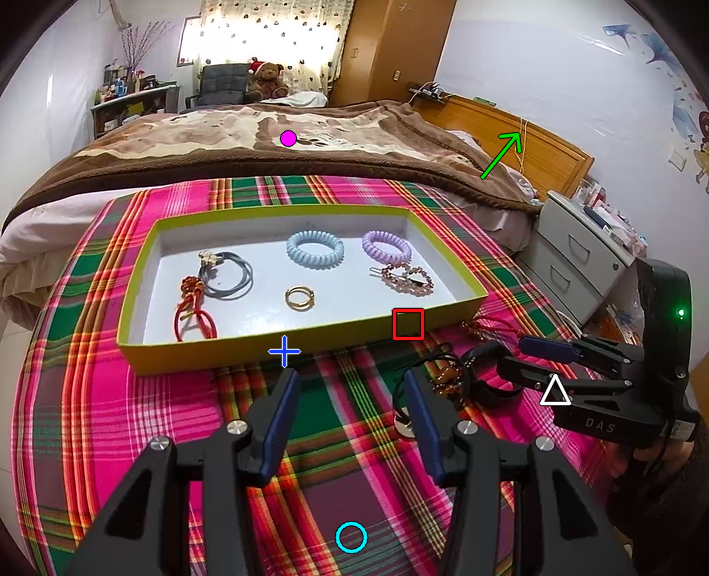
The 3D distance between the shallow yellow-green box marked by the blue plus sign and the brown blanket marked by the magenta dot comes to 89.3 centimeters.
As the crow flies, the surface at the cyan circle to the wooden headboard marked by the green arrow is 169.0 centimeters.
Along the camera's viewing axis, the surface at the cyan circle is 10.4 centimeters out.
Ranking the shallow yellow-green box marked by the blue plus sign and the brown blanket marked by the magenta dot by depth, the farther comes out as the brown blanket.
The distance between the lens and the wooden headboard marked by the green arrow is 106.0 centimeters.
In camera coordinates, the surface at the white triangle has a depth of 13.2 centimeters.
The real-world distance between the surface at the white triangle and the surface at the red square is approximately 11.6 centimeters.
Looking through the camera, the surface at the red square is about 19.5 centimeters away.
